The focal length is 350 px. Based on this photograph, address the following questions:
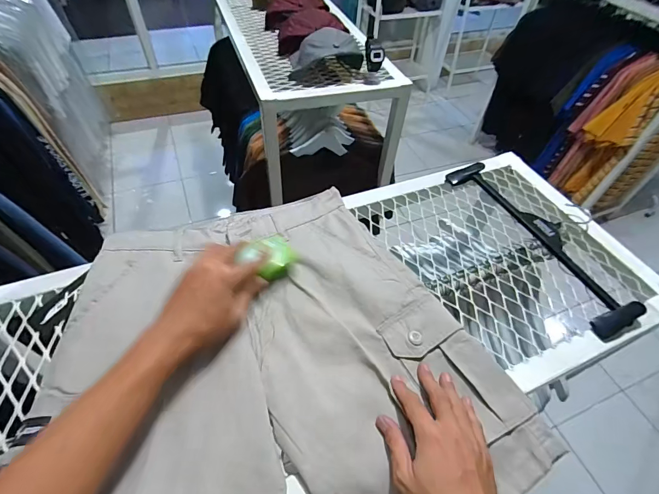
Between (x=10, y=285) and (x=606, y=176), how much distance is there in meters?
2.233

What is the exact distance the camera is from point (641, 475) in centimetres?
135.3

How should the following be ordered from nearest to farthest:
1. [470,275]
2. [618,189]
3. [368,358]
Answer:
[368,358]
[470,275]
[618,189]

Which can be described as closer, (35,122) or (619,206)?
(35,122)

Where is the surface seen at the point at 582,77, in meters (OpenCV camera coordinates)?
(1.208, -0.812, 1.682)

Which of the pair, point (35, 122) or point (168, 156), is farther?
point (168, 156)

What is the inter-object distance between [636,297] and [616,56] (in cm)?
156.0

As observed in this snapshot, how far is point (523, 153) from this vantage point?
2.189 m

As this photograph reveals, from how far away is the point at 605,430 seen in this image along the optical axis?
1.443 metres

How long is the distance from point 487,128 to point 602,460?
6.259 feet

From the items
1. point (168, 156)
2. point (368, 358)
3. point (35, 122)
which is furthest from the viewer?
point (168, 156)

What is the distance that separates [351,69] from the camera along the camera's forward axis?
3.024 feet

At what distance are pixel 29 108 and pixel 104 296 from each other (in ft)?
4.324

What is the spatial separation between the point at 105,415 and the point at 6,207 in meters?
1.065

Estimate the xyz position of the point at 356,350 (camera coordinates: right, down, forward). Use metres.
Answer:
(0.033, 0.129, 0.439)

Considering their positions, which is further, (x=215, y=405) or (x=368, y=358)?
(x=368, y=358)

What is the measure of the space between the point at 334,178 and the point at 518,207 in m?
0.599

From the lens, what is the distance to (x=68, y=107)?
5.590 feet

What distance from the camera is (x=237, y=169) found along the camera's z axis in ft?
4.044

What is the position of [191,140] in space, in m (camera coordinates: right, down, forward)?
(-0.941, -0.728, 2.405)

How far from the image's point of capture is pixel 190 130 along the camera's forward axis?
96.01 inches

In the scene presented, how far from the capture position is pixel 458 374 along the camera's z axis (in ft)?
1.401

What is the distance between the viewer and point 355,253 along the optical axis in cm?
53.2
